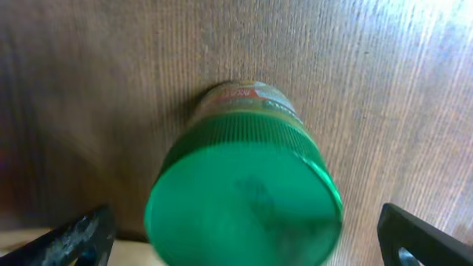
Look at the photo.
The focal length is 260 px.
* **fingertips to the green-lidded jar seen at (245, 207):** 16 mm
